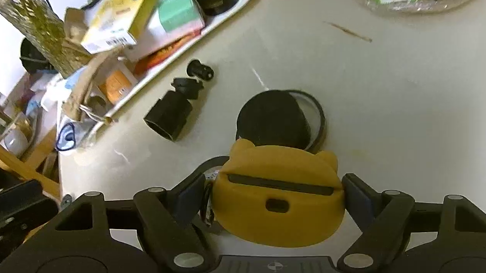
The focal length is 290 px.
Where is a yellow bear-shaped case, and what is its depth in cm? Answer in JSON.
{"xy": [273, 195], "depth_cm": 10.7}
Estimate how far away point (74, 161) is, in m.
0.385
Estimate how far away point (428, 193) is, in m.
0.203
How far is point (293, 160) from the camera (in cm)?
12.3
